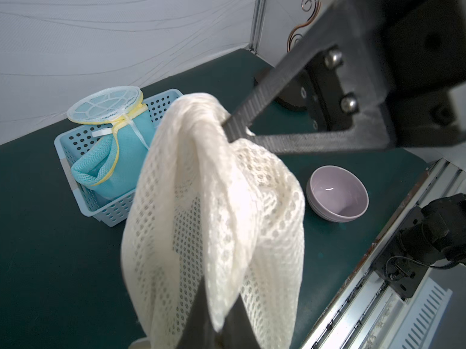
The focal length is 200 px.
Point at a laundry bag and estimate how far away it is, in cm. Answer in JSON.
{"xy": [214, 222], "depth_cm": 7.7}
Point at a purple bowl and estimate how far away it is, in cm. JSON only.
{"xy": [336, 192], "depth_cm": 44.3}
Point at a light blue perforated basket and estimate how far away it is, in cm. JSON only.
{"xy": [73, 143], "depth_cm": 44.3}
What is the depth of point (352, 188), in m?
0.426
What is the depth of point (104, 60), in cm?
55.9
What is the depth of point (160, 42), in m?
0.620
